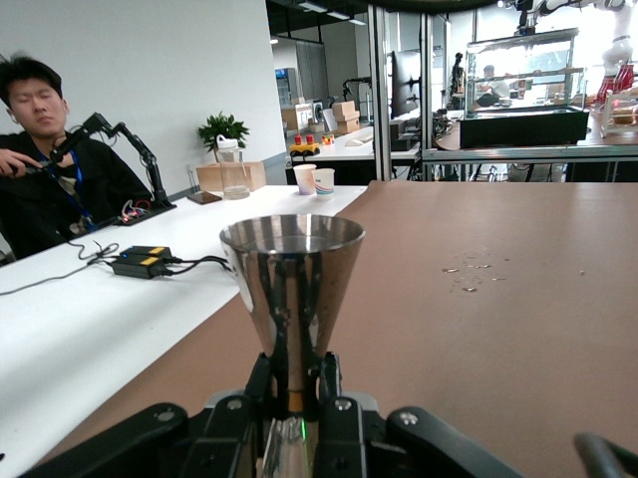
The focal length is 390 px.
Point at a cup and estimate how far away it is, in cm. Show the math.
Location: (304, 169)
Edge pixels: (304, 164), (304, 194)
Apparent size = 194 - 164 = 30 px
True size ≈ 9.6 cm
Depth = focal length · true size / apparent size = 390 · 9.6 / 30 = 124.8 cm
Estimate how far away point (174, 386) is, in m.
0.449
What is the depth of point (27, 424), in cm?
41.9
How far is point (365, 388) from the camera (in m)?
0.415
